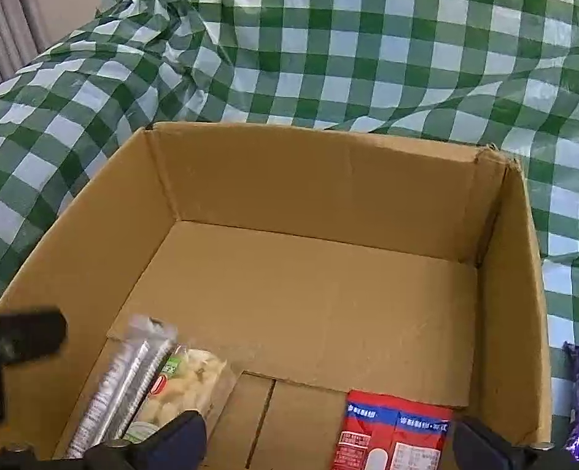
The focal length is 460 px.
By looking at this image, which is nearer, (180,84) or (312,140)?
(312,140)

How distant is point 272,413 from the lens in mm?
272

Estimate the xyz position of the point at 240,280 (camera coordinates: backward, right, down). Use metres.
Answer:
(-0.353, -0.038, 0.035)

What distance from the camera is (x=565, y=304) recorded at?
33.3cm

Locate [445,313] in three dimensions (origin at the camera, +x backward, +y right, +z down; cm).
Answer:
(-31.0, 11.1, 5.4)

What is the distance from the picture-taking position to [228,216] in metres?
0.393

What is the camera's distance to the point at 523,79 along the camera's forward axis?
15.91 inches

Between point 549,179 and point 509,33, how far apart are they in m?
0.176

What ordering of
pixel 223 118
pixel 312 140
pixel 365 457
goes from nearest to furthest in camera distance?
pixel 365 457 < pixel 312 140 < pixel 223 118

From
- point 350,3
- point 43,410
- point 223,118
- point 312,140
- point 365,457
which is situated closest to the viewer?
point 365,457

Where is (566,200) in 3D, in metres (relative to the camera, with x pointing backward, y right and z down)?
(-0.405, 0.277, -0.045)

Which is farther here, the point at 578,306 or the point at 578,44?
the point at 578,44

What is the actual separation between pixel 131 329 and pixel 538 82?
1.417 ft

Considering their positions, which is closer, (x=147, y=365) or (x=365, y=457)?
(x=365, y=457)

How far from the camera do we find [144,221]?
1.202ft

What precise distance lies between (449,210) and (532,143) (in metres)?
0.190

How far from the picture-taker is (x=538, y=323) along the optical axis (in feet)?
0.596

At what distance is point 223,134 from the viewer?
339 millimetres

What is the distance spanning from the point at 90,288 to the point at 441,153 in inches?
10.31

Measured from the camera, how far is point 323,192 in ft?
1.143

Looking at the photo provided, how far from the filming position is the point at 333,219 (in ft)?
1.186

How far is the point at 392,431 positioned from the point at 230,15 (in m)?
0.506

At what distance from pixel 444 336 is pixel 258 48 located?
42.2 cm
